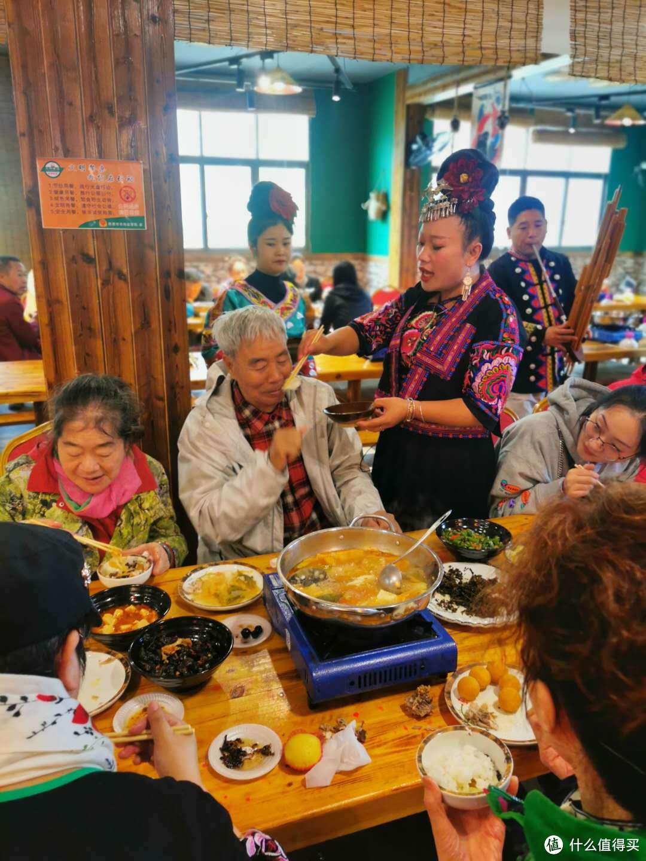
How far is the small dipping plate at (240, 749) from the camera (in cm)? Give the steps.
Edge pixels: (207, 753), (282, 753)
Real size ≈ 14.8 cm
Size in the image = 282 - 207 = 75 px
Focal length ≈ 590 px
Distance from the camera = focal length · real size / size in the image = 590 · 14.8 / 75 = 116.4 cm
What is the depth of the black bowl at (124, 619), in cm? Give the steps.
Edge pixels: (92, 601), (171, 601)
Real size ≈ 21.6 cm
Size in the image = 171 - 92 = 79 px
Distance from the camera = focal length · real size / size in the image = 590 · 21.6 / 79 = 161.3 cm
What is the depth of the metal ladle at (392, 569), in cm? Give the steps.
Edge pixels: (446, 512), (391, 591)
Real size ≈ 23.7 cm
Size in the image = √((446 - 391)² + (591 - 512)²) = 96 px
Distance from the camera = focal length · real size / size in the image = 590 · 23.7 / 96 = 145.7 cm
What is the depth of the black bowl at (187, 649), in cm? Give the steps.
Edge pixels: (128, 651), (232, 651)
Real size ≈ 25.0 cm
Size in the image = 232 - 128 = 104 px
Distance from the camera = focal length · real size / size in the image = 590 · 25.0 / 104 = 141.8 cm
